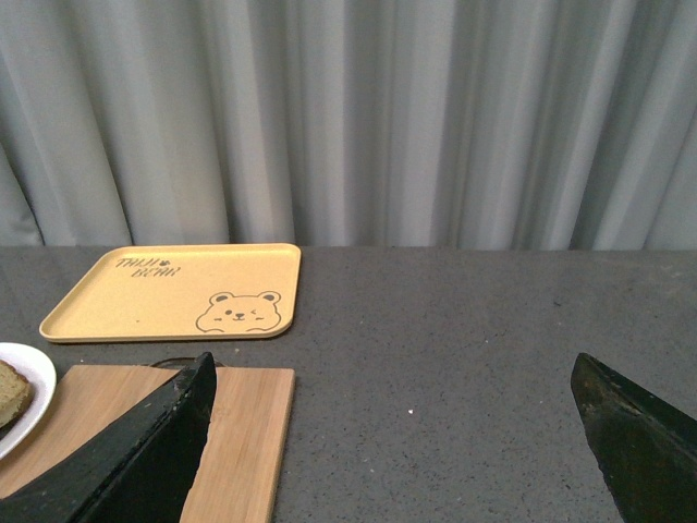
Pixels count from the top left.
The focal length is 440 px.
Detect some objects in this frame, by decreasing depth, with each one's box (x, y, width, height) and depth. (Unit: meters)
gray curtain: [0, 0, 697, 250], 0.665 m
yellow tray: [39, 244, 262, 99], 0.608 m
white plate: [0, 342, 57, 117], 0.453 m
bread slice: [0, 361, 34, 66], 0.401 m
wooden cutting board: [0, 366, 294, 157], 0.349 m

